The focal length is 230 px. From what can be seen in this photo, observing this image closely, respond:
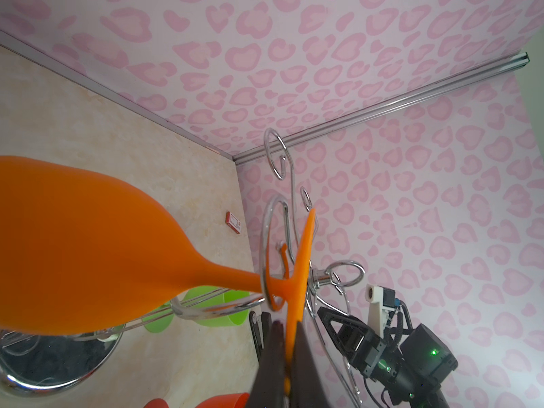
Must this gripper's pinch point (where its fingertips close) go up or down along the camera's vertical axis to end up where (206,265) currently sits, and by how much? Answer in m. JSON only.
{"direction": "up", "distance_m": 0.026}

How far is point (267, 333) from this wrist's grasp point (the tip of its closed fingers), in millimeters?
681

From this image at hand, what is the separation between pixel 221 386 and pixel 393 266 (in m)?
0.588

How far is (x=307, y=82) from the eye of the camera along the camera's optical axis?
57.6 centimetres

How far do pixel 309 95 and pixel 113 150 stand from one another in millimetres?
478

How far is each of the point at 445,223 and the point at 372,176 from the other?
0.862 feet

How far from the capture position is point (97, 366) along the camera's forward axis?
1.012ft

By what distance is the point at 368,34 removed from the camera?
472mm

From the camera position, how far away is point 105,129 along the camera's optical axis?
41.9 centimetres

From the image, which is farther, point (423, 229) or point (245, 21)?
point (423, 229)

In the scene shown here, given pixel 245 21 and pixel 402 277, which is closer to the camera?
pixel 245 21

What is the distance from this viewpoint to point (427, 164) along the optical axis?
2.336 feet

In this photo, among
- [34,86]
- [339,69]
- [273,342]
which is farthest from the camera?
[339,69]

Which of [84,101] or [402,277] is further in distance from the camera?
[402,277]

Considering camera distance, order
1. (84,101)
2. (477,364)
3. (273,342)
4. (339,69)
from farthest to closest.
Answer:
(477,364), (339,69), (84,101), (273,342)

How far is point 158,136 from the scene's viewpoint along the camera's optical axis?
1.750 feet

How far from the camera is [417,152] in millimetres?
723

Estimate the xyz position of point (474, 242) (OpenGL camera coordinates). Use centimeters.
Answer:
(62.1, -11.0, -66.1)

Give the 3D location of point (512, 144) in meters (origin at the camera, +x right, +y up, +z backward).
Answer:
(0.723, 0.167, -0.639)

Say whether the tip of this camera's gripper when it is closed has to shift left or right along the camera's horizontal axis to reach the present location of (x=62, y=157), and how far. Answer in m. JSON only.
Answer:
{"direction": "left", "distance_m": 0.305}

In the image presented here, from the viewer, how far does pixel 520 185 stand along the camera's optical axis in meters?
0.630

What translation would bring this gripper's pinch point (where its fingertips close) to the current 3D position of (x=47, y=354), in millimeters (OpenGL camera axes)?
(-254, -107, -175)

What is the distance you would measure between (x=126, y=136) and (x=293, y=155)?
1.797 feet

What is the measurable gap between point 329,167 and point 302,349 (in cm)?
78.7

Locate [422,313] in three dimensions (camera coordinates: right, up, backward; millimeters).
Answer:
(479, -325, -693)

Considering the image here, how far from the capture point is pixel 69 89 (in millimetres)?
380

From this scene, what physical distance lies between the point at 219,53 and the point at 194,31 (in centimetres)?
5.8
